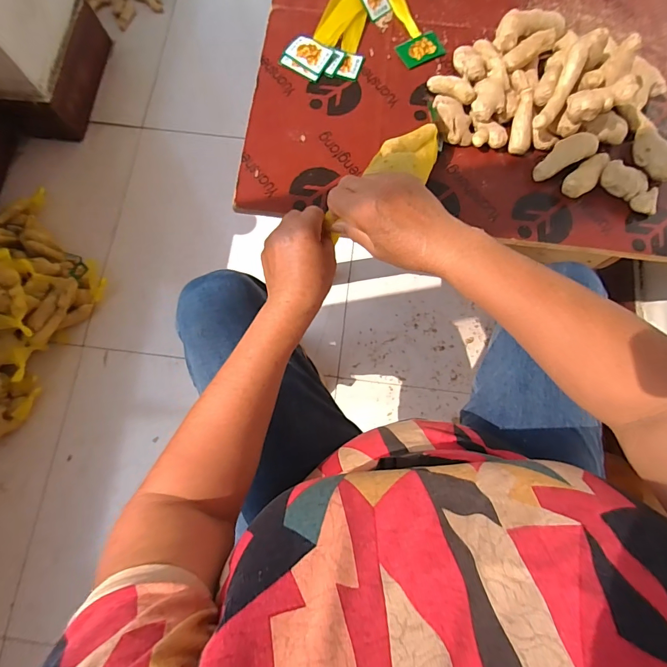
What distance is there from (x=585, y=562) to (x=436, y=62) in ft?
1.88

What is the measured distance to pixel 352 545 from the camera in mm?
224

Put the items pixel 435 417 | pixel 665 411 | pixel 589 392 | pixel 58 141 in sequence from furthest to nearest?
1. pixel 58 141
2. pixel 435 417
3. pixel 589 392
4. pixel 665 411

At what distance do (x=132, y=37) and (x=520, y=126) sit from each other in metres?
1.22

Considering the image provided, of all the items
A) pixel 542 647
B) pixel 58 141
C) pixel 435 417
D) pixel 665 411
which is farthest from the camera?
pixel 58 141

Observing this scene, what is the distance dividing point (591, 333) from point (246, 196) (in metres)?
0.39

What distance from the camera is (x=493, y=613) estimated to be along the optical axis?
0.19 m

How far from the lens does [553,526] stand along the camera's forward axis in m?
0.22

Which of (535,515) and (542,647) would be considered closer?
(542,647)

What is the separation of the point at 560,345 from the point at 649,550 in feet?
0.47

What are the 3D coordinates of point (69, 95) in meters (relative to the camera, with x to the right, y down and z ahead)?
(-0.673, -0.607, 0.992)

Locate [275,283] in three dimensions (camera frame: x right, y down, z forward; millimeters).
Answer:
(-56, -48, 376)

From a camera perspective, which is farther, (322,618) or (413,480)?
(413,480)

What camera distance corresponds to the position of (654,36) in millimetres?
539

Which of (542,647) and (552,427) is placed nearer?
(542,647)

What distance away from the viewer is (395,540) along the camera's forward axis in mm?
227

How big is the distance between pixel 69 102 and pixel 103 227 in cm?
33.6

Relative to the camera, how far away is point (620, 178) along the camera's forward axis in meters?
0.45

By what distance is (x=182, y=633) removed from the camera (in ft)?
0.66

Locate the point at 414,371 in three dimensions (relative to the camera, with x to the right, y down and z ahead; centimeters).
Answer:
(18.9, 8.8, 90.8)

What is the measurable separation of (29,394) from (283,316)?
840 millimetres

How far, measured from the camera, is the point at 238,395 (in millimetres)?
331

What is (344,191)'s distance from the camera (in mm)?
358
